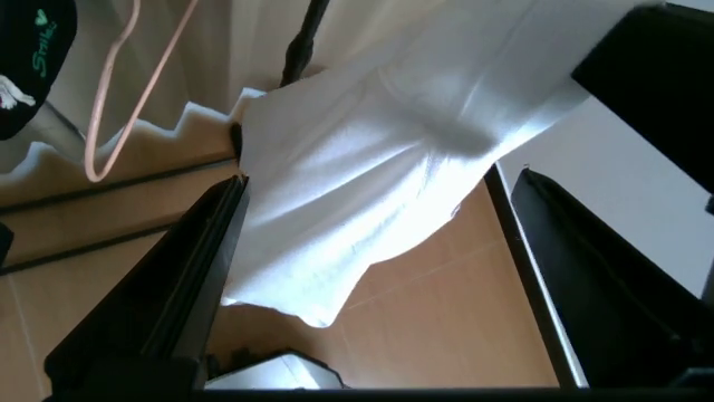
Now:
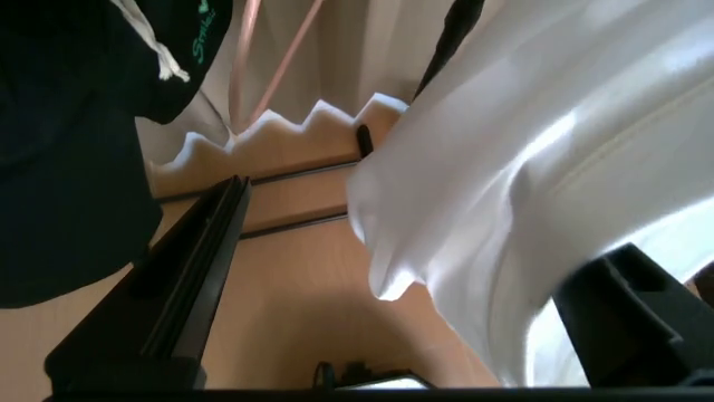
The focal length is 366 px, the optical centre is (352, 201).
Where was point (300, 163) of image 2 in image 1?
[172, 163]
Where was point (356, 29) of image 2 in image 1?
[220, 39]
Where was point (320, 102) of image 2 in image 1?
[190, 104]
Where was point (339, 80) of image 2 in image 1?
[208, 82]
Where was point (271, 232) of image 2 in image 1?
[143, 236]
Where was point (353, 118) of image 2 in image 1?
[226, 116]
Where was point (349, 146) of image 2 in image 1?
[223, 144]
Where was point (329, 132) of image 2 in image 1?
[202, 132]
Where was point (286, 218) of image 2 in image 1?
[159, 220]
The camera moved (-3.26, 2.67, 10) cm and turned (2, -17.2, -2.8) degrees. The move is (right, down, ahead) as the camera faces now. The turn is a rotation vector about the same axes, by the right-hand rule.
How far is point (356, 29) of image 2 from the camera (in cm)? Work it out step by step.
In image 1: (220, 39)
Lens distortion: small
Corrected for the turn = (220, 39) rotated by (-2, 17.2, 2.8) degrees = (343, 59)
Parallax in y = 59 - 29 = 30 px
Pixels from centre = 59 - 201 = -142 px
Depth = (focal length × move down - pixels from centre × move ahead) / parallax = (366 × 2.67 - (-142) × 10) / 30 = (977.22 - (-1420)) / 30 = 2397.22 / 30 = 79.9 cm
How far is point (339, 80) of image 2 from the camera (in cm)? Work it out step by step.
In image 1: (208, 82)
Lens distortion: small
Corrected for the turn = (208, 82) rotated by (-2, 17.2, 2.8) degrees = (331, 99)
Parallax in y = 99 - 80 = 19 px
Pixels from centre = 99 - 201 = -102 px
Depth = (focal length × move down - pixels from centre × move ahead) / parallax = (366 × 2.67 - (-102) × 10) / 19 = (977.22 - (-1020)) / 19 = 1997.22 / 19 = 105.1 cm
